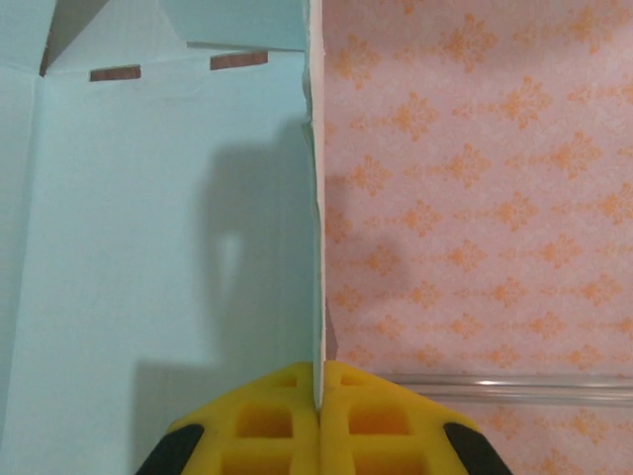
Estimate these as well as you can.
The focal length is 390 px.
(1) distance from camera to the point at x=525, y=362?
Solution: 661mm
(2) distance from camera to the point at x=486, y=307?
Solution: 610mm
(3) distance from camera to the point at x=461, y=170?
Solution: 494mm
(4) distance from camera to the point at x=349, y=417?
Solution: 69mm
(5) distance from camera to the point at x=539, y=331?
Solution: 618mm
(6) distance from camera to the point at x=562, y=321?
Solution: 599mm
(7) Give me the depth of the point at x=539, y=299.
Solution: 584mm
(8) Tell me the distance between the point at x=486, y=307 and the point at x=461, y=170.
Solution: 242mm
